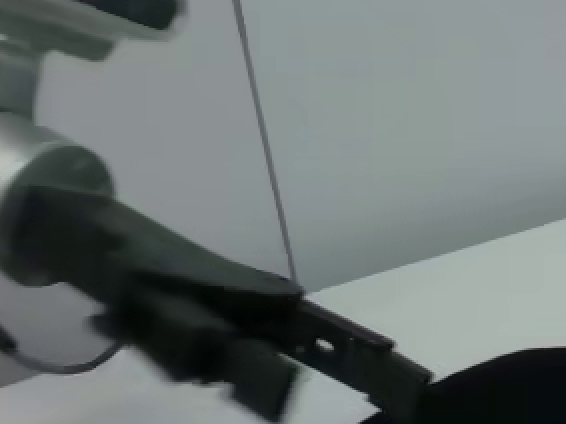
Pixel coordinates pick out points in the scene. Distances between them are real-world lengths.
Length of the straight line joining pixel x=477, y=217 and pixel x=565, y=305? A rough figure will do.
The real-world distance between pixel x=477, y=217 and pixel x=565, y=305 is approximately 19 centimetres.

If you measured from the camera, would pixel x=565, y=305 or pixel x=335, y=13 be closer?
Comparing pixel x=565, y=305 with pixel x=335, y=13, the nearer to the camera is pixel x=565, y=305.

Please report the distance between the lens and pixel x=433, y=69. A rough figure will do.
Looking through the camera, pixel x=433, y=69 is about 86 centimetres away.

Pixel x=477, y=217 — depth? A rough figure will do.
Pixel x=477, y=217 has a depth from the camera of 90 centimetres.

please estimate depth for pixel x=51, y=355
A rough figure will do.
From the viewpoint of this photo, pixel x=51, y=355 is 84 centimetres away.

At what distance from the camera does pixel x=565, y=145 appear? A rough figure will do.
The estimated depth of pixel x=565, y=145 from the camera is 90 centimetres.

